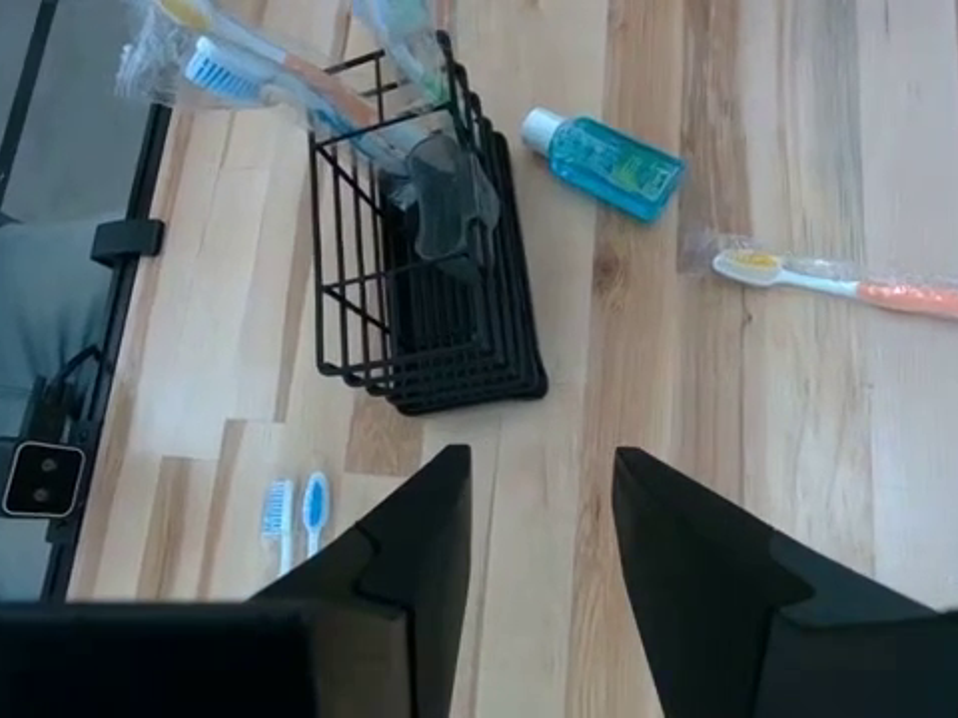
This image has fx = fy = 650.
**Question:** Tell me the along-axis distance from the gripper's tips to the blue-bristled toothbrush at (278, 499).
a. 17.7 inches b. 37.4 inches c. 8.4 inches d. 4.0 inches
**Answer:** c.

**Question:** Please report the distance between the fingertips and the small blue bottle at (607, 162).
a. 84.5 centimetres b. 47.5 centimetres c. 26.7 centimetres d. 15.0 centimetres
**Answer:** c.

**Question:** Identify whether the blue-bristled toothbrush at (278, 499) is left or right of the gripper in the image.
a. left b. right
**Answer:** a.

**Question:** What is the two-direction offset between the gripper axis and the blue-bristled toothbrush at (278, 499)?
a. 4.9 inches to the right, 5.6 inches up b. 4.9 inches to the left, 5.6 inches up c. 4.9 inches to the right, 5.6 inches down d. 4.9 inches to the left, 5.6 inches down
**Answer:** d.

